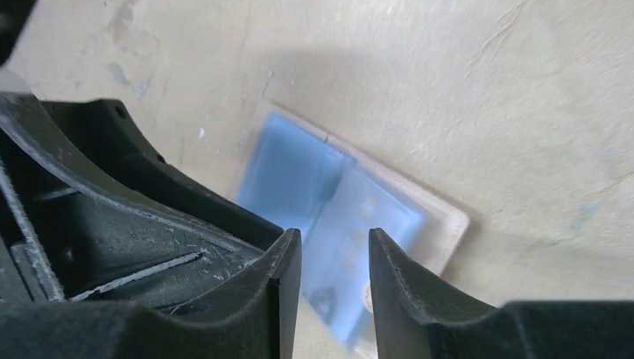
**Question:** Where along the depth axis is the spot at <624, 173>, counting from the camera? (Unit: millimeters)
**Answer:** Roughly 159mm.

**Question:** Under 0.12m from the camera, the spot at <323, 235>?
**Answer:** No.

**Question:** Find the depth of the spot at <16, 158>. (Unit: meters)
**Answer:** 0.138m from the camera.

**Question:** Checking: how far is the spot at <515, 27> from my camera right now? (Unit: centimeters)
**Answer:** 18.4cm.

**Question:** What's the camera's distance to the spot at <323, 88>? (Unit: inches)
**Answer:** Depth: 9.6in.

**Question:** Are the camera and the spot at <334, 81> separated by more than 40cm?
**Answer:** No.

